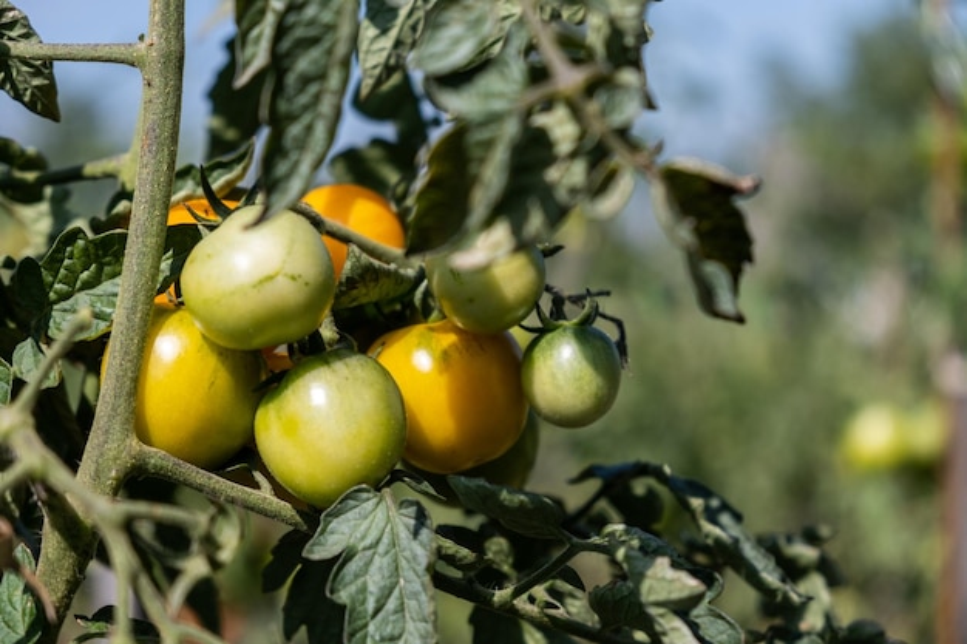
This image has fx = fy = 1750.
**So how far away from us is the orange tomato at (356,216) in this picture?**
~61.2 cm

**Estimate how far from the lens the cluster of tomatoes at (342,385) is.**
~52.7 cm

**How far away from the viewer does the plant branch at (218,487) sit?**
~51.4 cm

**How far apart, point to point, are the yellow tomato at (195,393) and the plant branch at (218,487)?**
~3.0 cm

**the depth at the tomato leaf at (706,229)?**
~48.2 cm

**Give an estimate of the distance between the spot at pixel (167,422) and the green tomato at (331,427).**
~4.9 cm

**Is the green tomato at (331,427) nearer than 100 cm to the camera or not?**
yes

